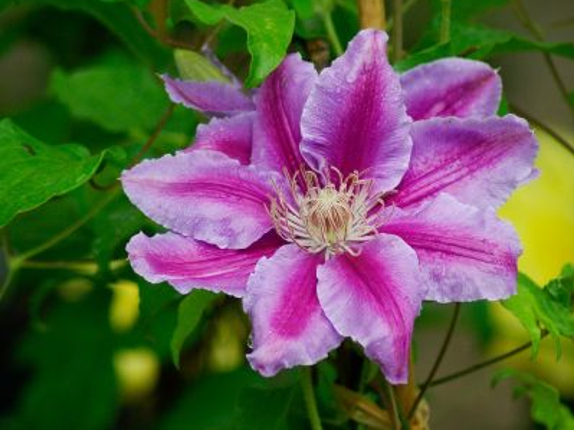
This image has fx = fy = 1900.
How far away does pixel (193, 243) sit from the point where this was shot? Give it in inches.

about 25.1 inches

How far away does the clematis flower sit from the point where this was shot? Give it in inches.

about 25.6 inches

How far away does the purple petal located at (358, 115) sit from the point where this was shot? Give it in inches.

about 25.6 inches

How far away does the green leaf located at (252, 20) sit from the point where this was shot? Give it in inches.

about 25.2 inches

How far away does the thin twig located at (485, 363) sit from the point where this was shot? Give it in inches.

about 29.0 inches

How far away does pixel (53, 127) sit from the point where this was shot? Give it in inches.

about 37.8 inches

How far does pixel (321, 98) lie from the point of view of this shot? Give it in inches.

about 25.4 inches

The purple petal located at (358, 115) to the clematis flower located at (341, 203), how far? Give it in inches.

about 1.2 inches

